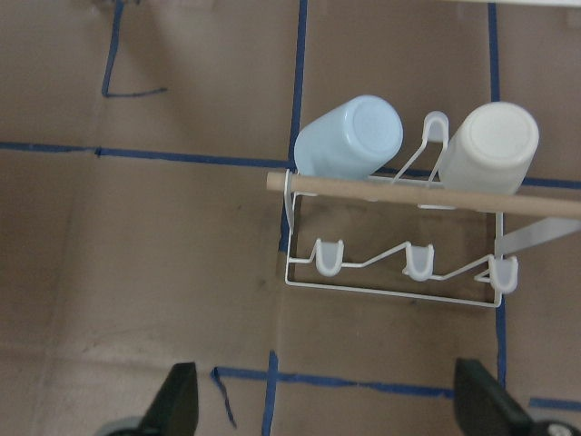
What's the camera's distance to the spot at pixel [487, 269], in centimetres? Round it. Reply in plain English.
The spot at pixel [487, 269] lies at roughly 46 cm from the camera.
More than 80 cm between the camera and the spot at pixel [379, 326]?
Nope.
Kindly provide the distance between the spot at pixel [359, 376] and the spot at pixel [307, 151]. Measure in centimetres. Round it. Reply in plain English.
The spot at pixel [307, 151] lies at a distance from the spot at pixel [359, 376] of about 24 cm.
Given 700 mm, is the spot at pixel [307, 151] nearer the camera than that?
Yep.
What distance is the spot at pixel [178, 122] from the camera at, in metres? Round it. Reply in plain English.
Measured from the camera, the spot at pixel [178, 122] is 0.51 m away.
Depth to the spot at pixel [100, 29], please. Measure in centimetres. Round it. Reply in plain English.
The camera is separated from the spot at pixel [100, 29] by 55 cm.
